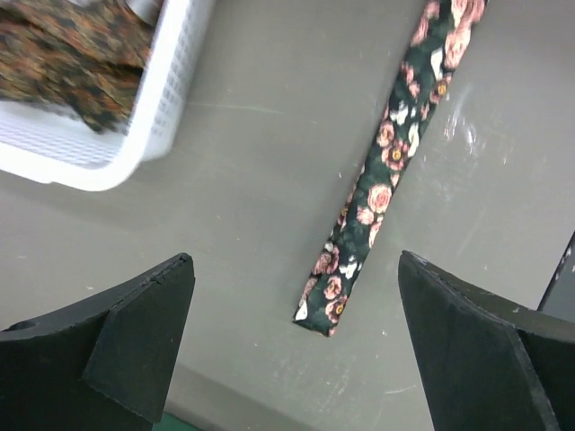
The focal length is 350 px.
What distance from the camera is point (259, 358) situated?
12.61 inches

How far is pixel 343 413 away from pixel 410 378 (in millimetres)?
67

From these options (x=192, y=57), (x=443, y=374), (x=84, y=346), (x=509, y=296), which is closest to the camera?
(x=84, y=346)

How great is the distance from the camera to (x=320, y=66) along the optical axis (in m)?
0.31

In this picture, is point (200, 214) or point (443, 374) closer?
point (443, 374)

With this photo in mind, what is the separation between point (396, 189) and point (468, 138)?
73mm

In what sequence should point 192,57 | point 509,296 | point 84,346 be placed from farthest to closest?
point 192,57
point 509,296
point 84,346

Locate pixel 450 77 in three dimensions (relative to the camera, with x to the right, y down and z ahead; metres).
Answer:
(0.134, -0.117, 0.294)

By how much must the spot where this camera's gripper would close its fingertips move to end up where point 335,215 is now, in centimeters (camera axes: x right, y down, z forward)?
(3.7, -2.0, 16.1)

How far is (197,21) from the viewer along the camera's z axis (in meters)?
0.29

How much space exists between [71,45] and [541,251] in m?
0.44

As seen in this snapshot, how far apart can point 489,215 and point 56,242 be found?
1.350ft

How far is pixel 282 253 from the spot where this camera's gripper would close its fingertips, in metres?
0.17

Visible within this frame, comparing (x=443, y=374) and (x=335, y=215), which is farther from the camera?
(x=335, y=215)

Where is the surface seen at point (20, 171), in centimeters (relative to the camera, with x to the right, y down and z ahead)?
(-18.9, -3.1, 24.2)

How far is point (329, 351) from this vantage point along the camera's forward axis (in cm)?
31.0

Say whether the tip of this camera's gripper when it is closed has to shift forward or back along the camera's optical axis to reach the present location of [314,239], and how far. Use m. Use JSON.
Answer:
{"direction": "forward", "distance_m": 0.164}

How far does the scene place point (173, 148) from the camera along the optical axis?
33.6cm

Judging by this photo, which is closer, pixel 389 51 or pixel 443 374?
pixel 443 374

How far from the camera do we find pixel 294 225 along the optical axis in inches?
12.44

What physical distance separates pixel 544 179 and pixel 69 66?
1.360 ft

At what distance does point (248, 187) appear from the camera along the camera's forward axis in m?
0.32

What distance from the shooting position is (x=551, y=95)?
0.28 meters

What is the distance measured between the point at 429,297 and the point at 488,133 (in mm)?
234

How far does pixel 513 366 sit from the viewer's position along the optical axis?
0.07 metres

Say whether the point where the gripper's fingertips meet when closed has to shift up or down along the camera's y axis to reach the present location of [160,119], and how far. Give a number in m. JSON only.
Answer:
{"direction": "up", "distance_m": 0.091}

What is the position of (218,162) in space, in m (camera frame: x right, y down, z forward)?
(-0.068, -0.050, 0.328)
